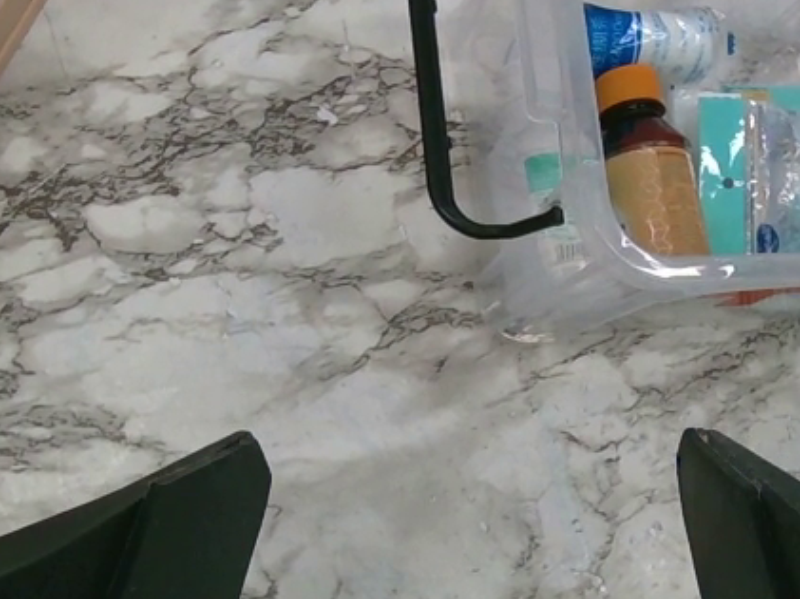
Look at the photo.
- Scanning the photo from top to bottom, which of the blue-white tube at (x=656, y=35) or the teal packet at (x=785, y=173) would you reach first?
- The blue-white tube.
- If the arm slides the amber bottle at (x=652, y=183) to the left in the image, does that move it away from or toward the black handle at (x=438, y=116)?
- Toward.
- When a scanner sweeps this picture from top to bottom, does it reach the teal packet at (x=785, y=173) later than the blue-white tube at (x=656, y=35)?
- Yes.
- On which side of the teal packet at (x=785, y=173), right or left as the camera sees it, should a brace go so it doesn't tip when the gripper pulls it sideways?
- Left.
- To make space for a caption beside the black handle at (x=438, y=116), away from the amber bottle at (x=652, y=183), should the image be padded on the right or left edge?
- Left.
- Looking from the camera, where would a wedge on the blue-white tube at (x=656, y=35) stop it from drifting sideways into the teal packet at (x=785, y=173), right or left?
- Right.
